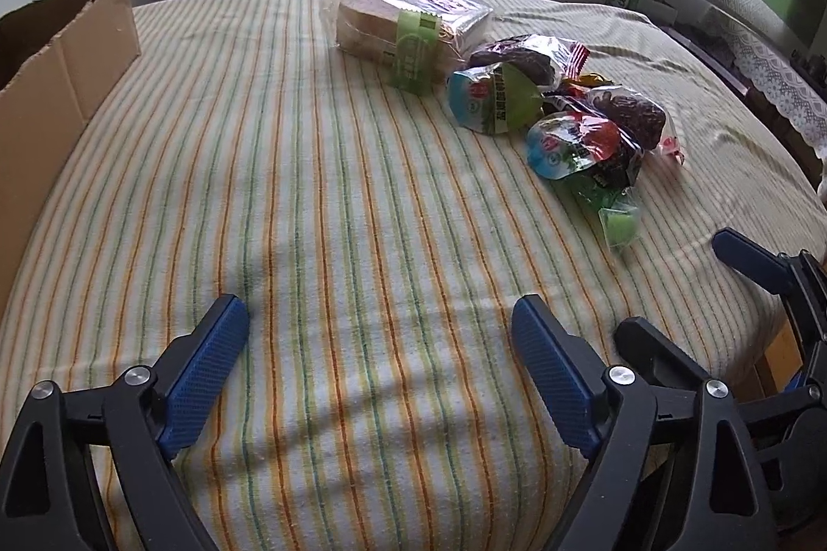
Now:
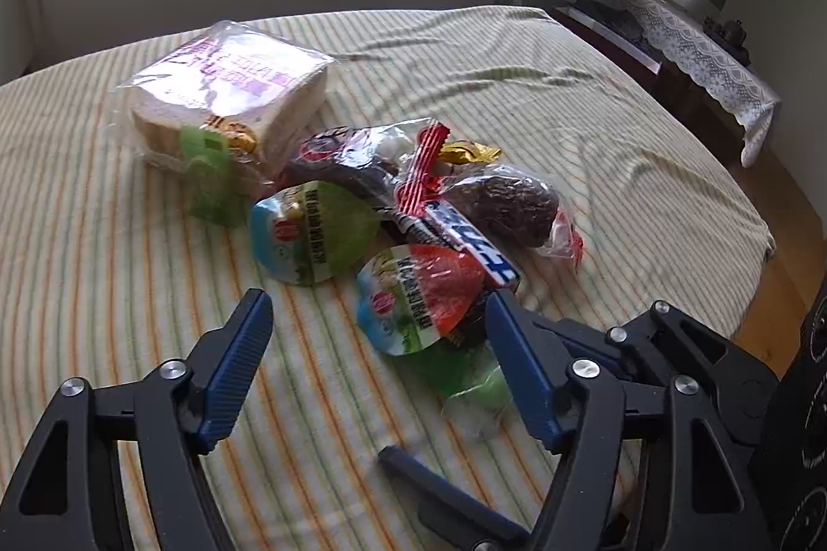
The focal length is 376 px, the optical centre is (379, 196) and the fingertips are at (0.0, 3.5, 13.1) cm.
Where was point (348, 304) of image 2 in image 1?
[519, 151]
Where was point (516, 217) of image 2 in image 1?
[636, 120]
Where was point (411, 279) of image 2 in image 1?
[573, 128]
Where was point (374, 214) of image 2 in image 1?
[539, 93]
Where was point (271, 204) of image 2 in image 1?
[466, 73]
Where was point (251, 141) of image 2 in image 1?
[450, 33]
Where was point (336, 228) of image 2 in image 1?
[514, 95]
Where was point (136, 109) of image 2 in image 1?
[347, 3]
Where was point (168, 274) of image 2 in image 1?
[371, 113]
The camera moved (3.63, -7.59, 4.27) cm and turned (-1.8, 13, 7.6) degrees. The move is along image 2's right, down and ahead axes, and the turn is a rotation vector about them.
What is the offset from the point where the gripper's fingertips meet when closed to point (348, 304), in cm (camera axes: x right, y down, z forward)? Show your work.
Match in image 1: (519, 151)
Lens distortion: small
Without the rotation = (519, 151) rotated by (1.8, -13, -7.6) degrees = (421, 130)
Parallax in y = 130 - 304 = -174 px
Pixels from centre = 130 - 196 = -66 px
Depth = (focal length * move down - pixels from centre * move ahead) / parallax = (376 * (-7.59) - (-66) * 4.27) / (-174) = (-2853.84 - (-281.82)) / (-174) = -2572.02 / (-174) = 14.8 cm
Right of the camera ≈ -1.3 cm
Down from the camera ≈ 4.4 cm
Offset = (right, down, depth) - fingertips = (-1.3, 4.4, 14.8) - (0.0, 3.5, 13.1) = (-1.3, 0.9, 1.7) cm
Between the fingers? maybe
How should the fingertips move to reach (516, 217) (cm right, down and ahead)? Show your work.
Match in image 1: (636, 120)
Lens distortion: too large to triangulate
Depth by eye ≈ 15.9 cm
Right of the camera ≈ 6.1 cm
Down from the camera ≈ 0.9 cm
Offset = (right, down, depth) - fingertips = (6.1, 0.9, 15.9) - (0.0, 3.5, 13.1) = (6.1, -2.6, 2.8) cm
Between the fingers? no
